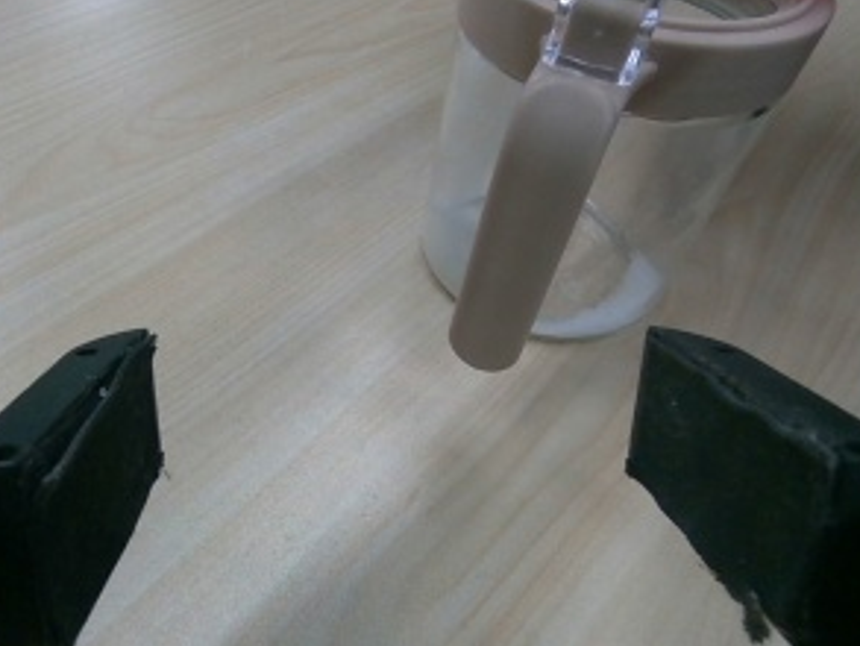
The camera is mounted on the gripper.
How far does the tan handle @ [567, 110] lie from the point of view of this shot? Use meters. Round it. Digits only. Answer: 0.11
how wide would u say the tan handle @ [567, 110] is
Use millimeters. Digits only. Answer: 17
